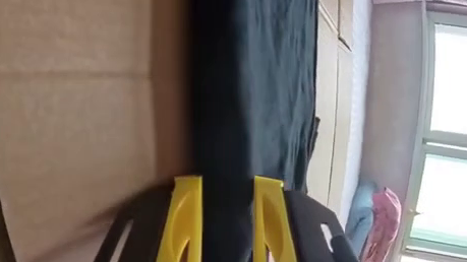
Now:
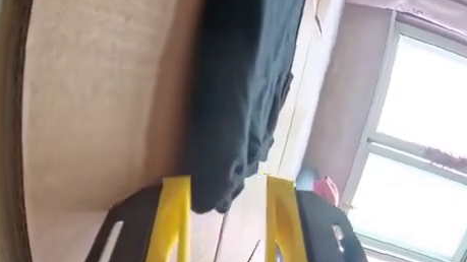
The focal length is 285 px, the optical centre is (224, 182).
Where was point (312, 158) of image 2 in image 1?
[369, 172]
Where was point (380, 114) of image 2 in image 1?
[430, 111]
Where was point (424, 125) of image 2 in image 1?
out of view
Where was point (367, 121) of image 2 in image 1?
[419, 121]
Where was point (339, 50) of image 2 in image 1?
[376, 53]
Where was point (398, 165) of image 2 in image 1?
[458, 162]
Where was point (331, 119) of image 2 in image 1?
[381, 125]
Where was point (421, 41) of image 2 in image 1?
[457, 26]
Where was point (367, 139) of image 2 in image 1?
[422, 140]
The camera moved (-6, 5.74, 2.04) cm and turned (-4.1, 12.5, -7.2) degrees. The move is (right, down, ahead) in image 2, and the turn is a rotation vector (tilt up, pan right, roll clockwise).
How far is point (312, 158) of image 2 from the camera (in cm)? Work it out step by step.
Same point in image 1: (369, 172)
Lens distortion: too large to triangulate
Estimated depth: about 297.4 cm
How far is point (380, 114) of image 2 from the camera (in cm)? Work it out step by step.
Same point in image 1: (430, 111)
Lens distortion: too large to triangulate
Estimated depth: about 283.2 cm
